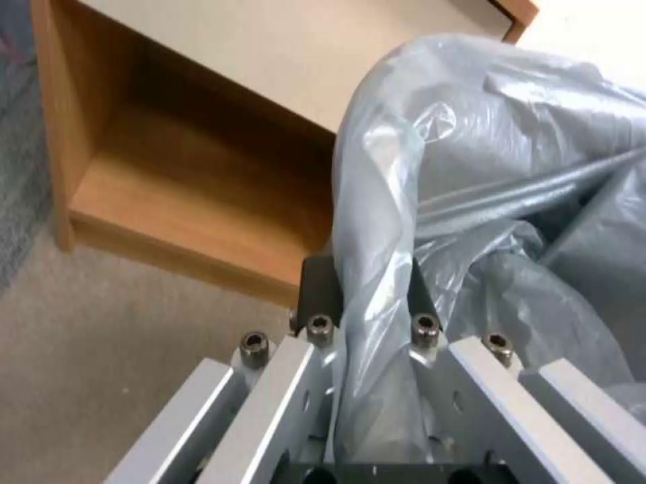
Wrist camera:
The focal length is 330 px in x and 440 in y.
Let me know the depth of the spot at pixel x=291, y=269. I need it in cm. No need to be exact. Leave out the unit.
51

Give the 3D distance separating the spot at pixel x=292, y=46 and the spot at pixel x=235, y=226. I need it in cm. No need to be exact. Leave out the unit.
26

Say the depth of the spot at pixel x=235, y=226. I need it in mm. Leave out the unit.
502

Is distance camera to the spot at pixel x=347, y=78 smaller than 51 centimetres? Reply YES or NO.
YES

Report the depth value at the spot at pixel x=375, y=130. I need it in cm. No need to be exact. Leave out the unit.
12

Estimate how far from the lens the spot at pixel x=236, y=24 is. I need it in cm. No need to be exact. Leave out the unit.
28

